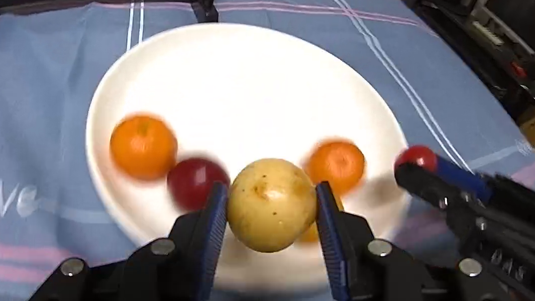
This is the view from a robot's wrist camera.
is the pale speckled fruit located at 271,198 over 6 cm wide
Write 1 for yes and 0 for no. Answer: 0
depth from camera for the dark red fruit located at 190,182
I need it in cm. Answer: ~16.7 cm.
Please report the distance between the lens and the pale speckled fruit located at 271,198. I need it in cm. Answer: ~10.1 cm.
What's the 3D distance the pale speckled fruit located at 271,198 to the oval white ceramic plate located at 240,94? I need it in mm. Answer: ~185 mm.
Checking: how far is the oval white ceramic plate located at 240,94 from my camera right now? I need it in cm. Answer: ~27.9 cm.
